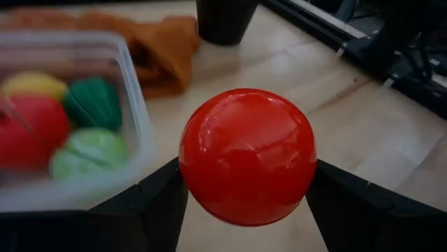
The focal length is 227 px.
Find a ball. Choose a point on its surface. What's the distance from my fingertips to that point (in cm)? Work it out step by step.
Where the fingertips would meet: at (245, 167), depth ≈ 11.0 cm
Ball: at (245, 155), depth ≈ 6.9 cm
Ahead = object depth − fingertip depth = 6.9 − 11.0 = -4.1 cm
Right of the fingertips ≈ -0.4 cm
Down from the fingertips ≈ -1.1 cm
Straight-line distance = √(ahead² + right² + down²) = √((-4.1)² + (-0.4)² + (-1.1)²) = 4.3 cm
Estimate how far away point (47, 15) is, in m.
0.33
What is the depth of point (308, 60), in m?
0.42
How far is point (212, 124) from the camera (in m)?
0.07
